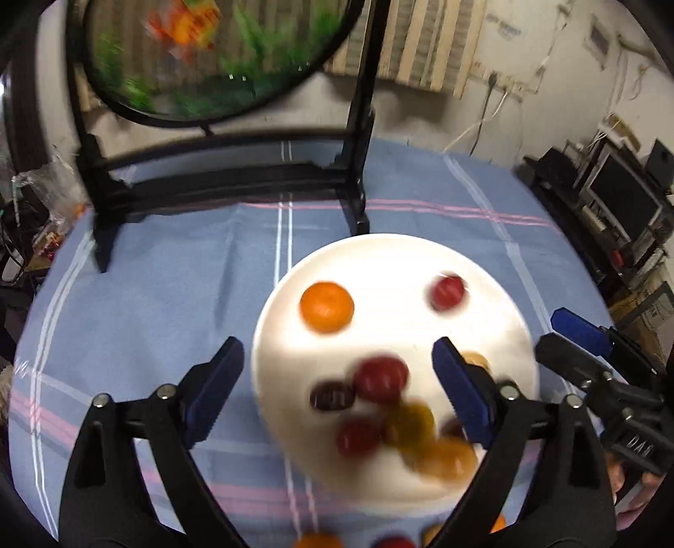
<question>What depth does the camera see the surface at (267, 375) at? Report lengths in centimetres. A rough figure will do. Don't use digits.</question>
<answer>Seventeen centimetres.</answer>
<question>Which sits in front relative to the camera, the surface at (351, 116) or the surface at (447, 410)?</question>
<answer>The surface at (447, 410).</answer>
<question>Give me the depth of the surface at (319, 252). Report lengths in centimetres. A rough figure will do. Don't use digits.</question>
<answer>Twenty-four centimetres.</answer>
